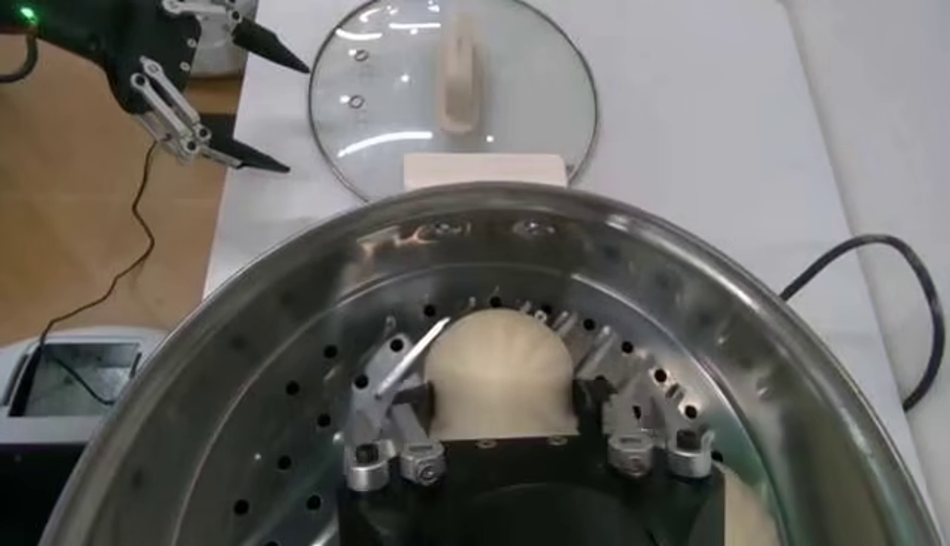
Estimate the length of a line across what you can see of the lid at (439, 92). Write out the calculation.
Physical span ≈ 26.4 cm
Endpoints: (311, 107), (590, 76)
Apparent span = √((590 − 311)² + (107 − 76)²) = 281 px
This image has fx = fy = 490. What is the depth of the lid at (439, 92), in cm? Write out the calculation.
Distance from the camera = focal length × physical span / apparent span = 490 × 26.4 / 281 = 46.0 cm
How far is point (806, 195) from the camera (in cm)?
45.8
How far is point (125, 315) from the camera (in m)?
1.08
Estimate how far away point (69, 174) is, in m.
1.18
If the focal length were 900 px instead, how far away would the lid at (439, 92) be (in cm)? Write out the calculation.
Distance from the camera = focal length × physical span / apparent span = 900 × 26.4 / 281 = 84.6 cm
